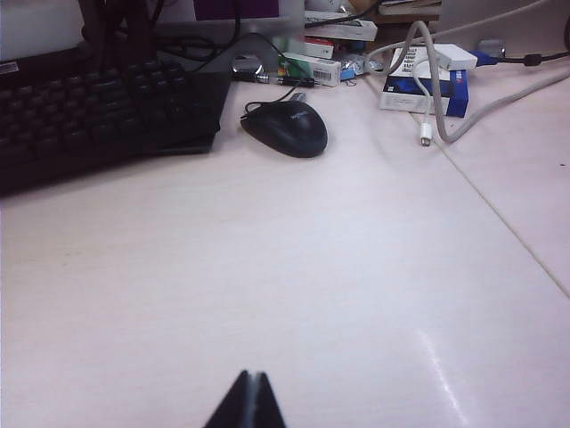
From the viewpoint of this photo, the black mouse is 39.4 cm away.
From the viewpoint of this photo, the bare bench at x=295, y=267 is 28.6 cm away.
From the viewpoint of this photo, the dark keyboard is 39.8 cm away.
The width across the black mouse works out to 5.8 cm.
